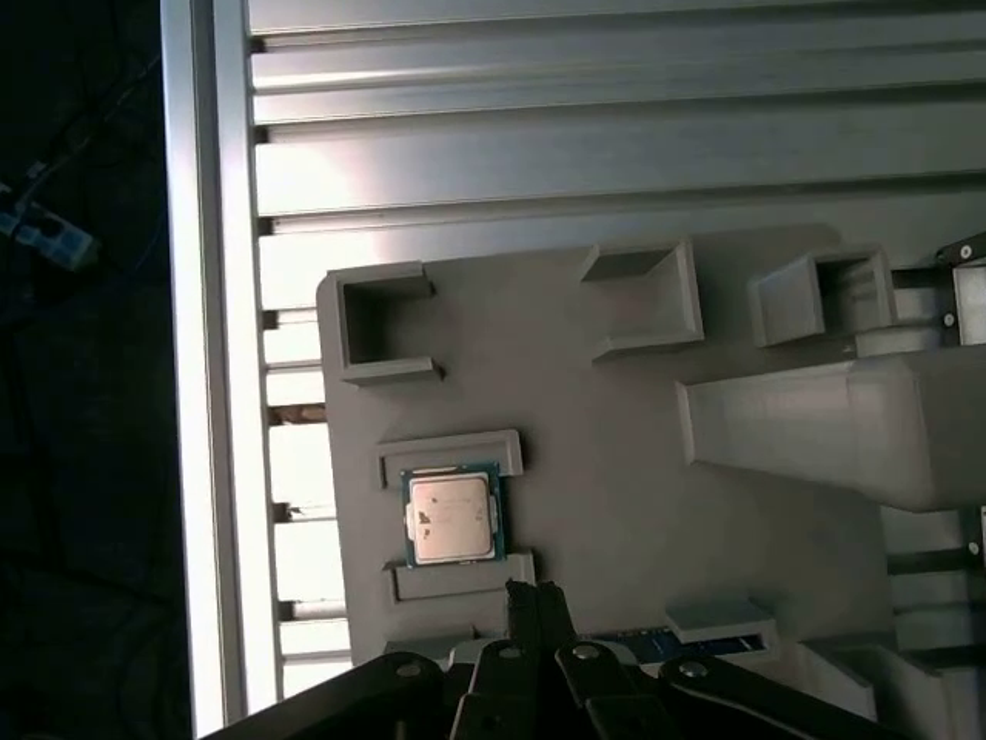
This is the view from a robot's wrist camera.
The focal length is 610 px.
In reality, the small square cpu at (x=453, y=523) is 1.4 inches wide.
